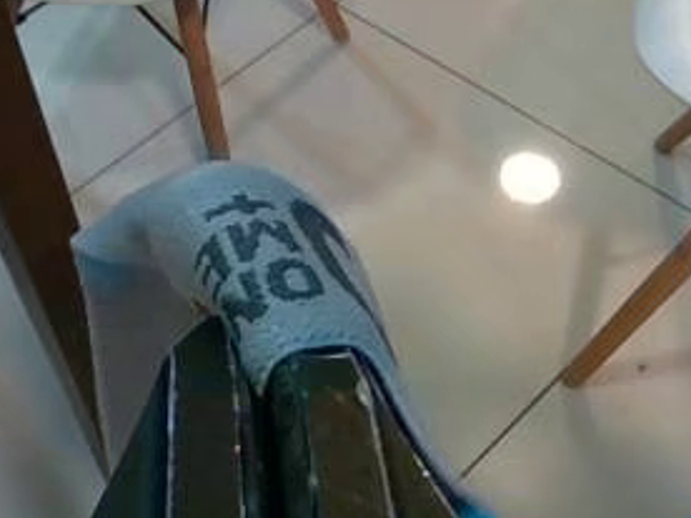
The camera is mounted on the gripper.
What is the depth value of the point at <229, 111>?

Approximately 49.1 inches.

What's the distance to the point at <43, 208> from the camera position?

Approximately 21.4 inches.

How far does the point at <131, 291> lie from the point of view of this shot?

It's roughly 5.2 inches from the lens.

